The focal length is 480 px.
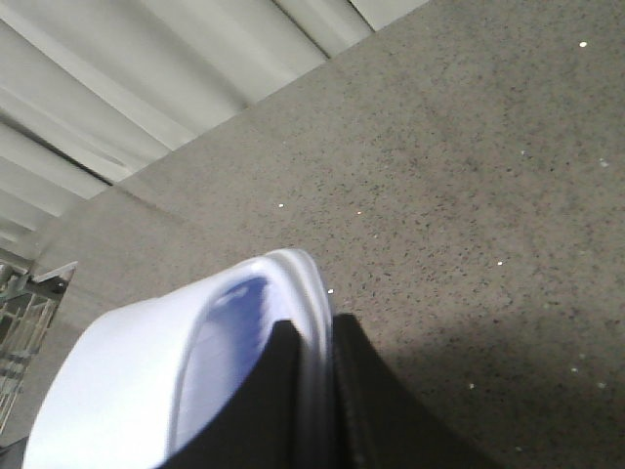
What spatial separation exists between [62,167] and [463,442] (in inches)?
42.34

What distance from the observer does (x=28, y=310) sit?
1014 mm

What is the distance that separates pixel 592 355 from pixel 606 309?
28 mm

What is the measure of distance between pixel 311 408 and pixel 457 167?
0.340m

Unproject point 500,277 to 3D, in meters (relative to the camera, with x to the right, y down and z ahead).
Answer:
(0.124, 0.035, 0.323)

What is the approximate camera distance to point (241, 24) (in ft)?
2.048

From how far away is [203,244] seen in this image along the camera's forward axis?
622mm

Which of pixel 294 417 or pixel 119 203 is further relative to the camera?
pixel 119 203

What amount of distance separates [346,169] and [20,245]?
3.741ft

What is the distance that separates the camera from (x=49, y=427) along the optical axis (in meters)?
0.180

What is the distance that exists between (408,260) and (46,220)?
1.089m

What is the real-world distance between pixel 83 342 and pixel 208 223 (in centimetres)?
44.4

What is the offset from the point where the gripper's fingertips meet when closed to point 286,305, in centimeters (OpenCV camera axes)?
(-0.8, -1.1, 0.7)

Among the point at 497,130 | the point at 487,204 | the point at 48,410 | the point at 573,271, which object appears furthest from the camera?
the point at 497,130

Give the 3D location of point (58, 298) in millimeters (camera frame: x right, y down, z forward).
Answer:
(-495, 142, 925)

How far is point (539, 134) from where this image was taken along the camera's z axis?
0.360 m

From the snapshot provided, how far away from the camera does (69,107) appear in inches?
31.22

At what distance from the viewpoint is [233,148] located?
707mm

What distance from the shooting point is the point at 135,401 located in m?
0.161

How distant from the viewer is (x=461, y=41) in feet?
1.565

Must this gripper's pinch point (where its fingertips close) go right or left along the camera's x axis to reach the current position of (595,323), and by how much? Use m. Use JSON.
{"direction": "right", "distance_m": 0.156}

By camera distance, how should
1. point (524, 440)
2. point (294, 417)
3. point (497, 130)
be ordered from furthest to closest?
point (497, 130), point (524, 440), point (294, 417)

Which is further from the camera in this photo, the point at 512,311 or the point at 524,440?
the point at 512,311

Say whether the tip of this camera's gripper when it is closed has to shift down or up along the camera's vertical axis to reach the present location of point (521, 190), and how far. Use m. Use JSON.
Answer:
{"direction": "up", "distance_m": 0.056}

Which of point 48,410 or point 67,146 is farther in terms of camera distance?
point 67,146

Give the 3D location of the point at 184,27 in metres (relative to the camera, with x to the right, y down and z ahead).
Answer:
(-0.181, -0.269, 0.660)

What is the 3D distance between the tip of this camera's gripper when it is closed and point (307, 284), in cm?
1.9
